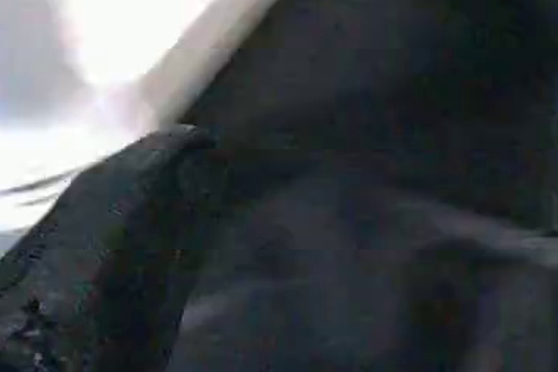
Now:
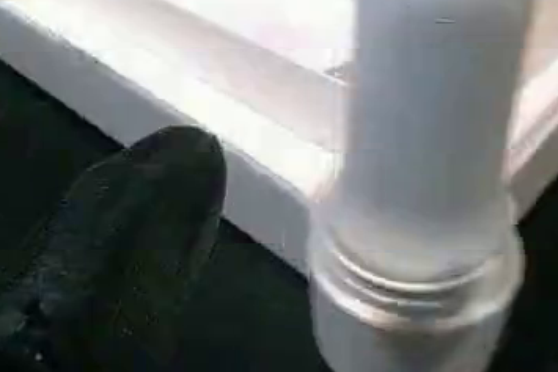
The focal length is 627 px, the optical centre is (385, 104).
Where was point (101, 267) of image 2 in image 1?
on the gripper
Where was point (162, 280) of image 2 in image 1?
on the gripper
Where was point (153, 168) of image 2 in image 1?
on the gripper
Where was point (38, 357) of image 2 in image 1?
on the gripper
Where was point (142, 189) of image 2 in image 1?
on the gripper
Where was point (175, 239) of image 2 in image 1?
on the gripper
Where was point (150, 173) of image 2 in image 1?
on the gripper
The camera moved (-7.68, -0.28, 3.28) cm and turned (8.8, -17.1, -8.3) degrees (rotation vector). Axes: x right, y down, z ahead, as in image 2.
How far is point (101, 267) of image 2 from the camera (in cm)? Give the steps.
Same point in image 1: it moves with the camera, so can't triangulate
Depth by eye: about 6.6 cm
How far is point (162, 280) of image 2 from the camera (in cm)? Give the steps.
Same point in image 1: it moves with the camera, so can't triangulate
Depth by eye: about 7.8 cm
